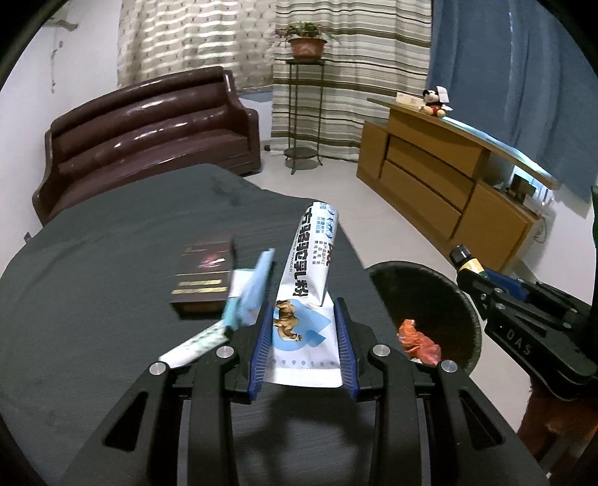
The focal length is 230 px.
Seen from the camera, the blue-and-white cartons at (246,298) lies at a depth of 176mm.
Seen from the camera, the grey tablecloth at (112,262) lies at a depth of 222mm.
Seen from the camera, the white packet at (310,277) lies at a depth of 107mm.
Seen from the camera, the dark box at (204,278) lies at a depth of 190mm.
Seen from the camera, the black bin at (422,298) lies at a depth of 383mm.
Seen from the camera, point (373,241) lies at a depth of 1193mm.
